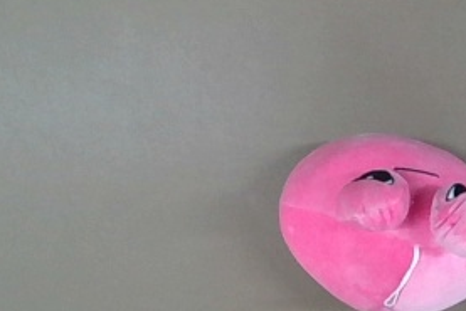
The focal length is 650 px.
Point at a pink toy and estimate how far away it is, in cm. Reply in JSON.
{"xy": [389, 221], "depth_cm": 43.8}
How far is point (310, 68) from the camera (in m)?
0.623
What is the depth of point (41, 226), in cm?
63.8
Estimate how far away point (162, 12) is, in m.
0.624
